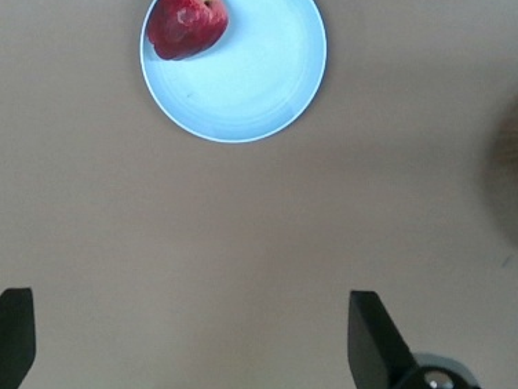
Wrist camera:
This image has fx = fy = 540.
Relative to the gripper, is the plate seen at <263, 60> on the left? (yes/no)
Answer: no
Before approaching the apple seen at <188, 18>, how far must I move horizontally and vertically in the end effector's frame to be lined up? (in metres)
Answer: Move the gripper 0.026m left and 0.130m up.
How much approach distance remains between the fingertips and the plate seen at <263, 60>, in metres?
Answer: Approx. 0.435m.
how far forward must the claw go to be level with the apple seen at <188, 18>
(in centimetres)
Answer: It's 37.3cm.
